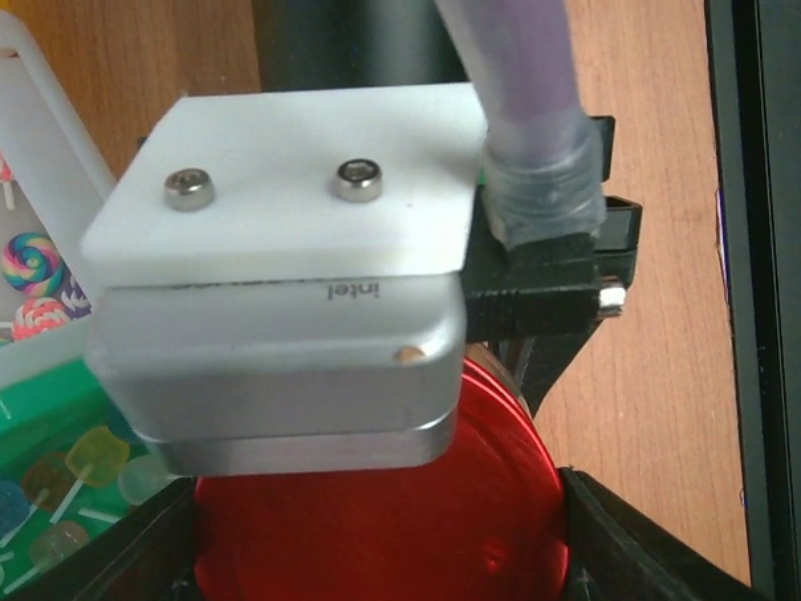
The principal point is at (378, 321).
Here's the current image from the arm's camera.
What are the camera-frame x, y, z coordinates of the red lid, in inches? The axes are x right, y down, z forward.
(-0.1, 1.3, 3.3)
